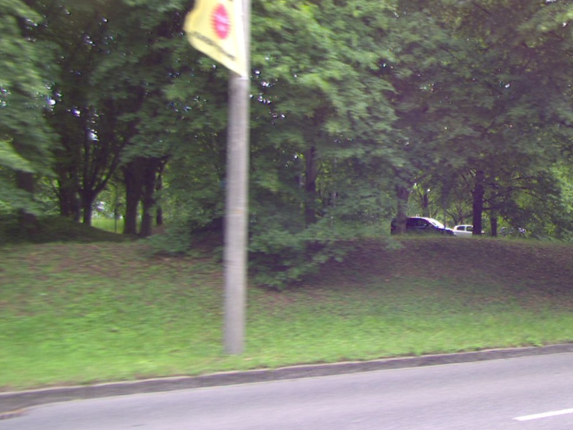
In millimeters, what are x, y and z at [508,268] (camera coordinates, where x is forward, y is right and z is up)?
(15877, 6204, -1418)

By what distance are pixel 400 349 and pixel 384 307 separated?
354 centimetres

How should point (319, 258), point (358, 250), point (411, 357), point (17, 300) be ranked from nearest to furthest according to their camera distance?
point (411, 357)
point (17, 300)
point (319, 258)
point (358, 250)

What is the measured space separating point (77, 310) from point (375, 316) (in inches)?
203

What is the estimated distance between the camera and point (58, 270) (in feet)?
40.1

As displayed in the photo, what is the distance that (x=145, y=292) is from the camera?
468 inches

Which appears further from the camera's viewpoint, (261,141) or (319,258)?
(319,258)

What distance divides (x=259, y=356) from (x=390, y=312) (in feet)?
13.1

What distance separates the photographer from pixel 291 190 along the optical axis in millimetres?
12805

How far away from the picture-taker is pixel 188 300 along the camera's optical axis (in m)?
11.7

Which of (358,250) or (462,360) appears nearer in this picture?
(462,360)

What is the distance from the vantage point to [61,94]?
1905cm

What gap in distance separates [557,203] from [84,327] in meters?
27.9

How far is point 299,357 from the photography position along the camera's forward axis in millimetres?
8149

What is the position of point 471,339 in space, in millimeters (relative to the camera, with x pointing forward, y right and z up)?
(9100, 2956, -1919)

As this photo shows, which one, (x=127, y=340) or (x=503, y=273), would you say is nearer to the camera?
(x=127, y=340)

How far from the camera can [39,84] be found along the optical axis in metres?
11.1

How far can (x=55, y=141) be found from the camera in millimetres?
13599

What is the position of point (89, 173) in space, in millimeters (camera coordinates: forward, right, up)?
(34264, -10158, 2034)

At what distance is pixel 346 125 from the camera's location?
11.8 m

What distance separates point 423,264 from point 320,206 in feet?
11.5

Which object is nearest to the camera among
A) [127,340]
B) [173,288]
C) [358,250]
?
[127,340]

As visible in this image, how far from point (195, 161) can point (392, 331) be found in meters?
5.99
